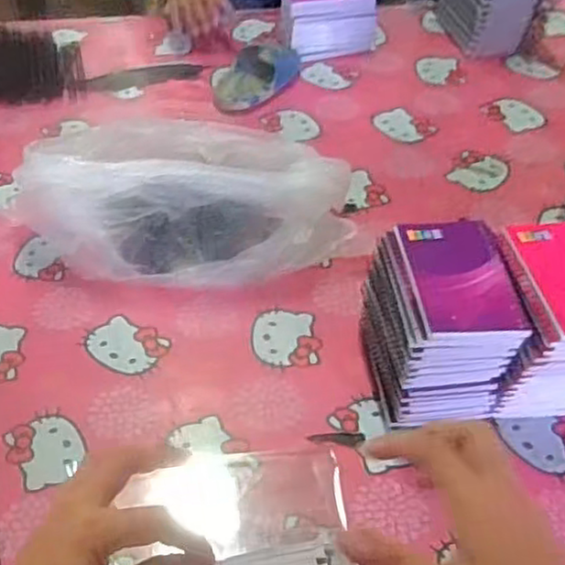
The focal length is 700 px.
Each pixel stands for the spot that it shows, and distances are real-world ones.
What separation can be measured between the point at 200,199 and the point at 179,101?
35.4 cm

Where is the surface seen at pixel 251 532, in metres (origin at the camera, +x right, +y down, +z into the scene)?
(-0.028, 0.218, 0.596)

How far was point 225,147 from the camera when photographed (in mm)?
894

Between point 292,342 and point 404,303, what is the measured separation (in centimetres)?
16.9

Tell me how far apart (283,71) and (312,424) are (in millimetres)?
614

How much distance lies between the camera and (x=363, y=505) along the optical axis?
643 millimetres

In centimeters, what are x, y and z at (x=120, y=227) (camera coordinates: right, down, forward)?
(-18.3, -6.1, 76.6)

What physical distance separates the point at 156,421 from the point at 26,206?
32.4 cm

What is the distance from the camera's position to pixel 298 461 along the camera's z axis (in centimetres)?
66.2

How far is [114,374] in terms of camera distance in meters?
0.71

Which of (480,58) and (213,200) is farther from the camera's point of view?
(480,58)

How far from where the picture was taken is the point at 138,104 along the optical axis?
1.06 m

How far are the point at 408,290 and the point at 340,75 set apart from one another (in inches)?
24.44

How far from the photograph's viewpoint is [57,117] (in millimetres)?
1026

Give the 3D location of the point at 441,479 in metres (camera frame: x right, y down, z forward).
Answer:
(0.081, 0.105, 0.381)

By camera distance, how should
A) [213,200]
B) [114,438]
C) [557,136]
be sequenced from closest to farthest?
[114,438], [213,200], [557,136]

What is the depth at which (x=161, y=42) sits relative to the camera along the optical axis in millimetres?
1193

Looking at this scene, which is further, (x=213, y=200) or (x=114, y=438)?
(x=213, y=200)

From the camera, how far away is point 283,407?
0.70m

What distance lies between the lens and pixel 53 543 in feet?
1.16

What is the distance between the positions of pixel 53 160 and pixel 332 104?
19.67 inches

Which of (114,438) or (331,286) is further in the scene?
(331,286)

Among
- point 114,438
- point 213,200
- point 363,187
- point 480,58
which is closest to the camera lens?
point 114,438
